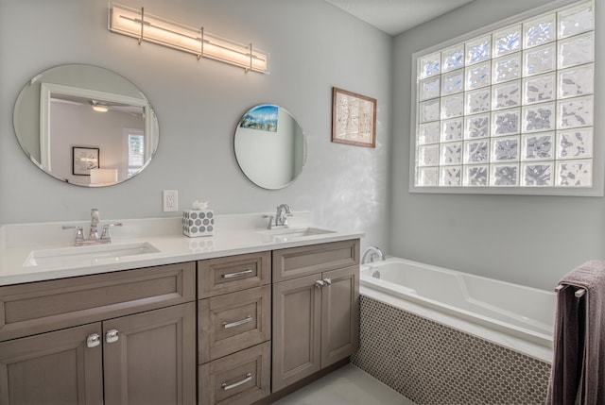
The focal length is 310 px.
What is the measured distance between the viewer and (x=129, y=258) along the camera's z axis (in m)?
1.17

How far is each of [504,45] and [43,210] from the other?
10.2 feet

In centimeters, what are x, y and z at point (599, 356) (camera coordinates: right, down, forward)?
(106, 55, 109)

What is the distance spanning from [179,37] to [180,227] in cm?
109

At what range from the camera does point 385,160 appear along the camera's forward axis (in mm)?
3006

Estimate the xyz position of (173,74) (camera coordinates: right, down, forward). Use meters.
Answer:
(-0.74, -0.74, 1.76)

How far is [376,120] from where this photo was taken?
2885 millimetres

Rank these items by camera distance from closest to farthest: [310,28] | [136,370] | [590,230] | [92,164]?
[136,370] → [92,164] → [590,230] → [310,28]

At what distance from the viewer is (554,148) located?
6.75ft

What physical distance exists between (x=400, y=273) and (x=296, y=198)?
122cm

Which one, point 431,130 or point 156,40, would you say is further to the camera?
point 431,130

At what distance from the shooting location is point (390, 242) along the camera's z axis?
10.1 feet

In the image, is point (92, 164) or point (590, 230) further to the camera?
point (590, 230)

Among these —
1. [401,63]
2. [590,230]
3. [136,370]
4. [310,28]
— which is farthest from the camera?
[401,63]

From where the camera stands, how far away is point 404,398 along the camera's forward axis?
1.72 meters

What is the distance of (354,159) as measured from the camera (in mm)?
2725

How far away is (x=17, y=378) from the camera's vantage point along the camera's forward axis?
98 centimetres

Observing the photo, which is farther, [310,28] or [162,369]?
[310,28]

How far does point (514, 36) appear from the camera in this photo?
2.24 meters

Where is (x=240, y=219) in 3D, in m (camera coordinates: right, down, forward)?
(-0.41, 0.11, 2.02)

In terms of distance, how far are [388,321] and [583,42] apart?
2137 millimetres

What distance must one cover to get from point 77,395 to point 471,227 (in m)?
2.60

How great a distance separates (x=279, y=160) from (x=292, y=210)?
40 cm
